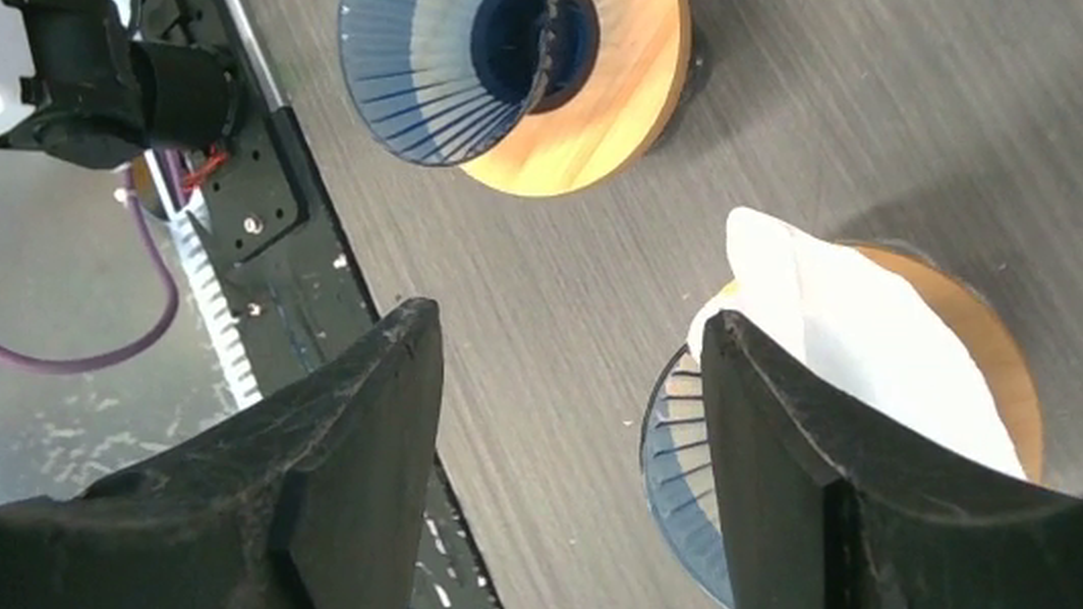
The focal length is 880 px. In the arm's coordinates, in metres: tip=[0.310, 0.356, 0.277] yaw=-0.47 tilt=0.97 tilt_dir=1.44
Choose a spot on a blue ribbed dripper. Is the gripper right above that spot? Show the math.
Blue ribbed dripper: at (676, 461)
Going straight down, the gripper lands at: (836, 267)
Error right in the picture ≈ -0.026 m
Error up in the picture ≈ -0.056 m
Picture right, in the arm's axes = (cos(yaw), sin(yaw)) = (cos(-0.47), sin(-0.47)) = (0.892, -0.453)
Picture up, in the arm's axes = (-sin(yaw), cos(yaw)) = (0.453, 0.892)
Move = error right × picture right + error up × picture up = -0.026 × (0.892, -0.453) + (-0.056) × (0.453, 0.892) = (-0.049, -0.038) m
New position = tip + move = (0.310, 0.356) + (-0.049, -0.038) = (0.261, 0.318) m
Distance to move = √((-0.049)² + (-0.038)²) = 0.062 m
Lined up (within 0.02 m)? 0.062 ≥ 0.02, so no
